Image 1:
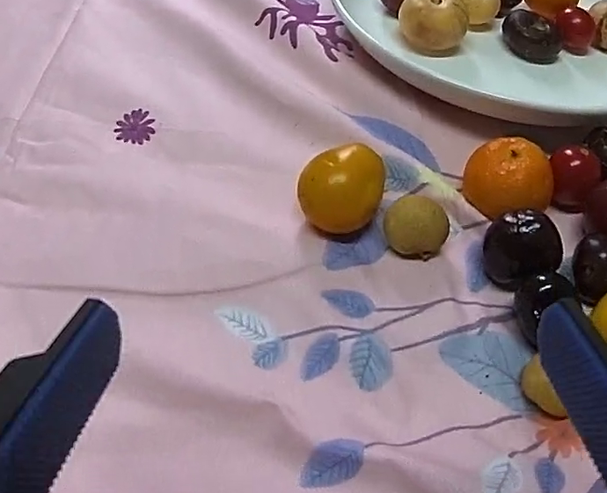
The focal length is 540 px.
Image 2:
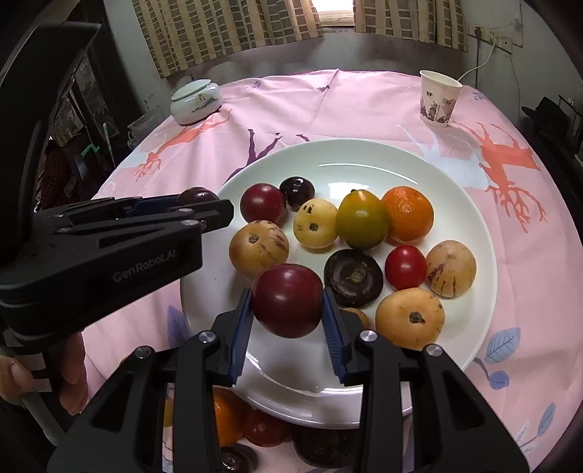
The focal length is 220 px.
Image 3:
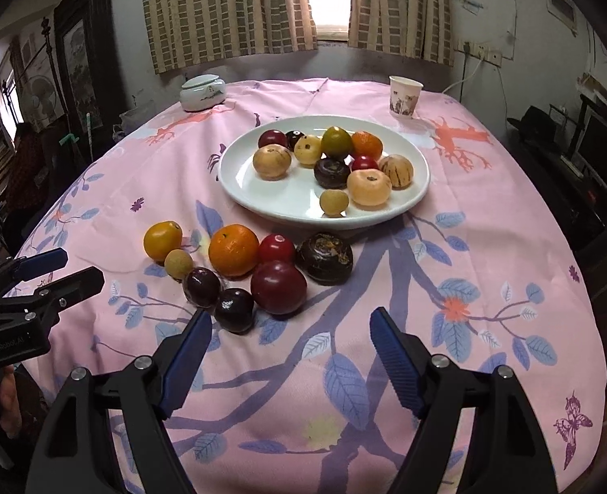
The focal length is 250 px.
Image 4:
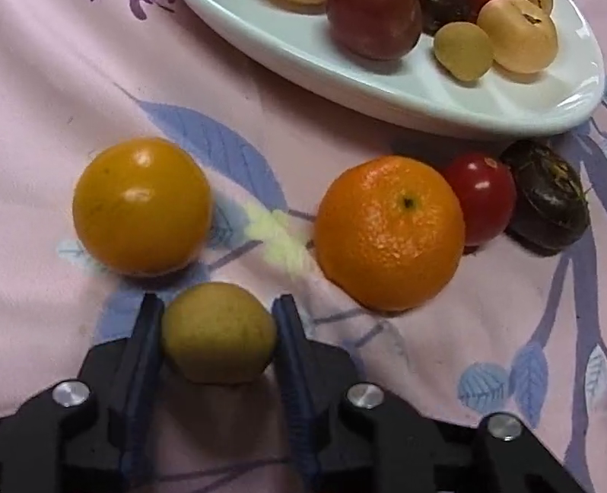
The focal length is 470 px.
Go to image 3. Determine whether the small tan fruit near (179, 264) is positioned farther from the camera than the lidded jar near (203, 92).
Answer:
nope
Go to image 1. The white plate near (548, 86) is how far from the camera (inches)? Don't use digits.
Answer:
twelve inches
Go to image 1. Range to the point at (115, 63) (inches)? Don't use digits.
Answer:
thirteen inches
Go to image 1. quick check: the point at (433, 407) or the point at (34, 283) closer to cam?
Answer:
the point at (433, 407)
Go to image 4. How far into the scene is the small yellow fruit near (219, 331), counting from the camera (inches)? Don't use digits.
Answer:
four inches
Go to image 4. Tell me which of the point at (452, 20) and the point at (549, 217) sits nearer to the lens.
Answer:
the point at (549, 217)
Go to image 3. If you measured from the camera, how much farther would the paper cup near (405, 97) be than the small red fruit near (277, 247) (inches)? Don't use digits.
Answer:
eight inches
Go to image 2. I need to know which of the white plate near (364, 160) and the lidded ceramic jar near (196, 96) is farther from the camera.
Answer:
the lidded ceramic jar
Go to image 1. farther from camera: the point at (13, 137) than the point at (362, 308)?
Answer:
yep
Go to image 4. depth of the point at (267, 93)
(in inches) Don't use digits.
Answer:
seven inches
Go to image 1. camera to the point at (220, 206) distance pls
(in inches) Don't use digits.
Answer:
ten inches
